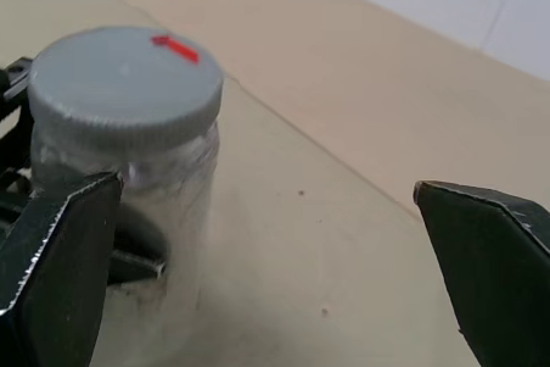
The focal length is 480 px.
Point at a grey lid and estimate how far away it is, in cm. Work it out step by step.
Pixel: (119, 88)
Opposite edges: (29, 92), (221, 86)
Apparent span = √((221 - 29)² + (92 - 86)²) = 192 px
Actual span ≈ 5.5 cm
Depth = focal length · actual span / apparent span = 480 · 5.5 / 192 = 13.8 cm
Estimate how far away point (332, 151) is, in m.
0.398
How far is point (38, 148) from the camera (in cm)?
13.6
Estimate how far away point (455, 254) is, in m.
0.087
